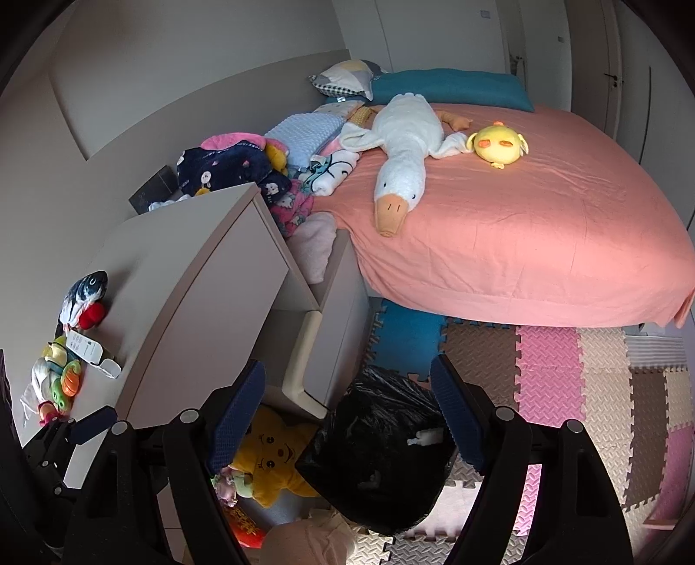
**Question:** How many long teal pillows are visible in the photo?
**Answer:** There is one long teal pillow.

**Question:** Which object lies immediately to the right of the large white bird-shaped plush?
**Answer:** A small, round yellow plush toy lies next to it.

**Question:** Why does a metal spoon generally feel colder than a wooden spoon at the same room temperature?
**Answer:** Metal conducts heat away from the hand more quickly than wood does.

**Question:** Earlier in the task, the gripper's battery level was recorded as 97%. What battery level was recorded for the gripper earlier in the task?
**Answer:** 97%

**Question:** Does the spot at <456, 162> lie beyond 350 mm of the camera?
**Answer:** yes

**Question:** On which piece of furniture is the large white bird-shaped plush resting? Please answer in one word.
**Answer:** Bed

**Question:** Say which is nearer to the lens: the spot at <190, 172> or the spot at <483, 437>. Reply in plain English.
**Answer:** Should be the spot at <483, 437>.

